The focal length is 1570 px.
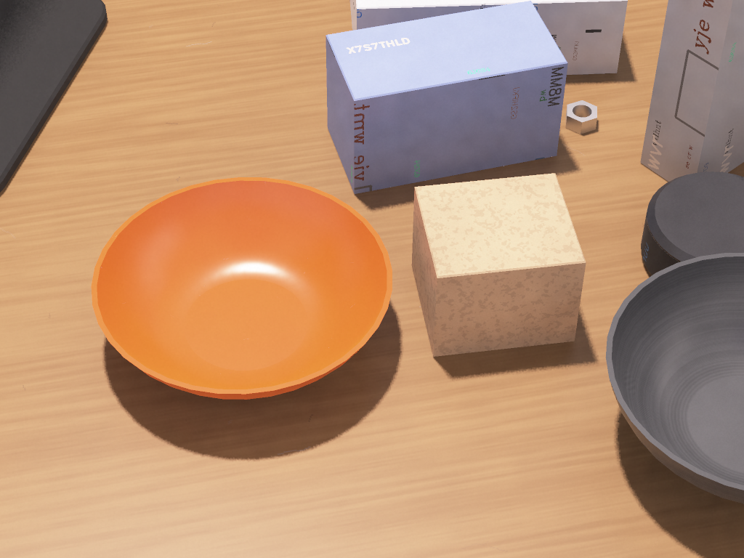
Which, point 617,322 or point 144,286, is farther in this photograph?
point 144,286

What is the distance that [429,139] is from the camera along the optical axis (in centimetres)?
95.2

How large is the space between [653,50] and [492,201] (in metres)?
0.260

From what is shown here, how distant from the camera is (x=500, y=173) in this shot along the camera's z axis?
3.222 ft

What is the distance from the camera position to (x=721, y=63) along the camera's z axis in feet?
2.932

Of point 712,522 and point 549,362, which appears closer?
point 712,522

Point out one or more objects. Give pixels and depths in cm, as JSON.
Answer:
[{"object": "bowl", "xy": [242, 287], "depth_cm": 90.7}, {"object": "nut", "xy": [581, 117], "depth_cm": 100.4}]

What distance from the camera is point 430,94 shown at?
3.039ft

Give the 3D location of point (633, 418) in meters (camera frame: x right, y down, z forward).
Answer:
(0.130, 0.069, 0.781)

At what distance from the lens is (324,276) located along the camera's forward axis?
90.5 centimetres

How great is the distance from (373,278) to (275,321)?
6.1cm

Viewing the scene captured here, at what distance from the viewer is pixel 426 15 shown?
1007mm

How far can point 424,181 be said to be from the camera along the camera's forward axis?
977 mm

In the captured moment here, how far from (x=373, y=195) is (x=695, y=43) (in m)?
0.213

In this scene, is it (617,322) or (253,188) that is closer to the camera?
(617,322)

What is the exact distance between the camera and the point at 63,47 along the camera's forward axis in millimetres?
1051

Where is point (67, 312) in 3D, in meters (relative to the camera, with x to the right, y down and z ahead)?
(-0.174, 0.019, 0.898)

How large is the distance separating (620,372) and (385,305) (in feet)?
0.426
